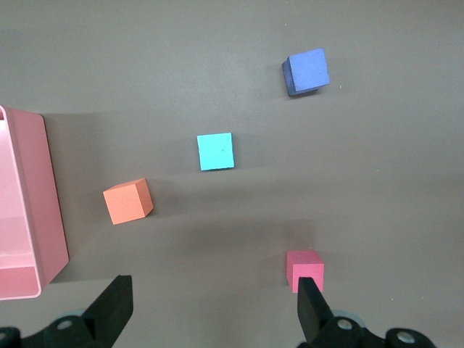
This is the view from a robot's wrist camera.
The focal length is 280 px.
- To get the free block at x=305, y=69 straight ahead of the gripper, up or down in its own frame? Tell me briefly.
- You'd move up.
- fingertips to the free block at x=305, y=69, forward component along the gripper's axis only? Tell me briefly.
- 315 millimeters forward.
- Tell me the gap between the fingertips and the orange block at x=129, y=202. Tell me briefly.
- About 371 millimeters.
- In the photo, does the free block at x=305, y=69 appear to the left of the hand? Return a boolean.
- false
